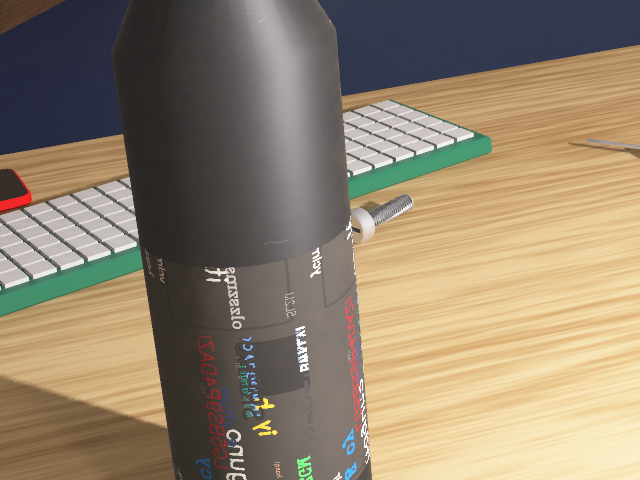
For point column 439, row 93 and the bolt located at column 377, row 217, which is farther from the camera?

point column 439, row 93

How far into the scene is point column 263, row 387, counting from the camera, in cm? Round it. Just the number.

54

Depth check: which is nearer the camera, point column 402, row 151 or point column 152, row 443?

point column 152, row 443

Which of point column 385, row 90 and point column 185, row 473 is the camera farther from?

point column 385, row 90

Can you measure point column 185, row 473 to point column 263, row 387, in cm? Round it. Just the number.

7

Distance of point column 308, row 202 from the lens, in cm? Round it. Just the number.

52

